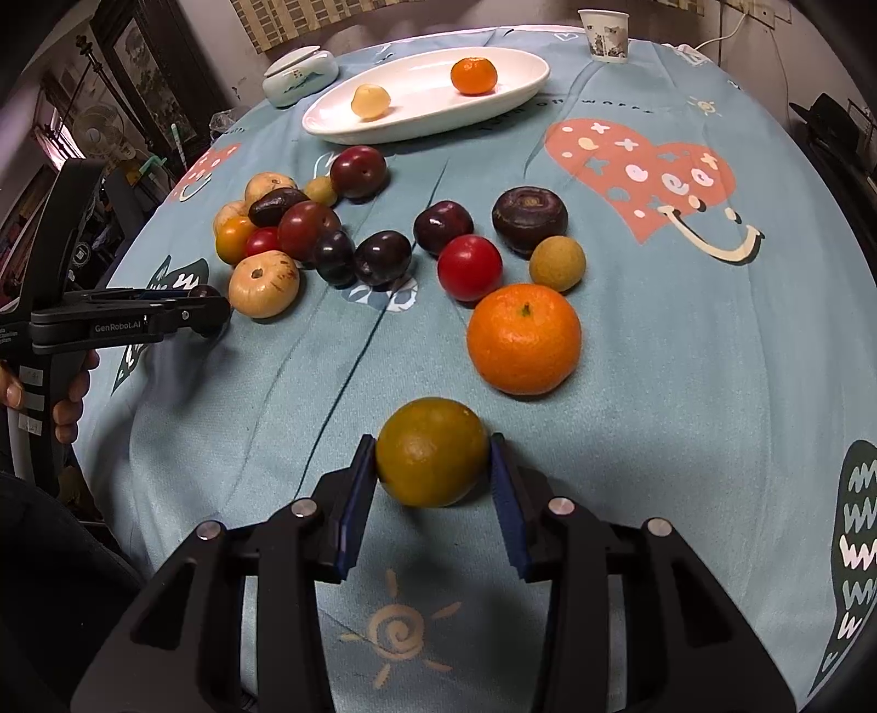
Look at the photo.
Sweeping your eyes across the image from right to left, which do you reach first, the pale fruit near (x=370, y=101) or the tan round fruit near (x=557, y=263)?
Options: the pale fruit | the tan round fruit
the tan round fruit
Which way, left or right, should the view swing so the shot moves off the pale fruit near (x=370, y=101) and onto the tan round fruit near (x=557, y=263)?
Options: right | left
right
